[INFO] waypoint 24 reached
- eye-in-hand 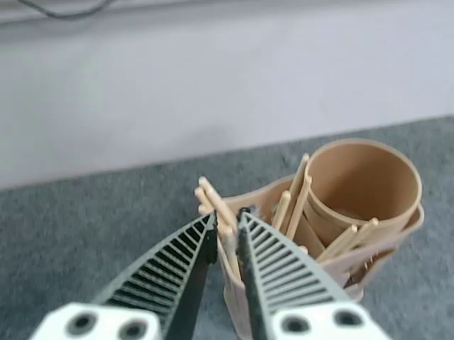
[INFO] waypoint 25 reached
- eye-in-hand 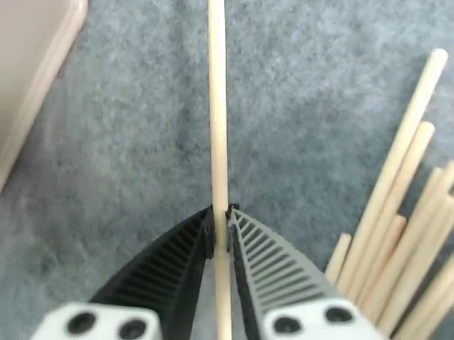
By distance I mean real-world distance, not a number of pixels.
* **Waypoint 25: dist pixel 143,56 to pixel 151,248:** 3 inches
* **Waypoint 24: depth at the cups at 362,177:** 10 inches
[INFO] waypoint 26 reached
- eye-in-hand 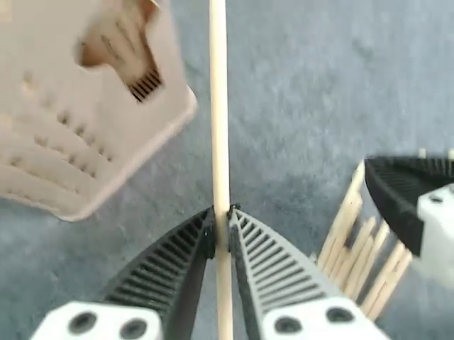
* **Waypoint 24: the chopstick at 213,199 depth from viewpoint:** 9 inches
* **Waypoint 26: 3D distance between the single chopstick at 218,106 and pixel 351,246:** 6 inches
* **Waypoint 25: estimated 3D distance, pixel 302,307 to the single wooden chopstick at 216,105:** 3 inches
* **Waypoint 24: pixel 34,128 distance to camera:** 17 inches
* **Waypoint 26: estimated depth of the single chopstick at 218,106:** 5 inches
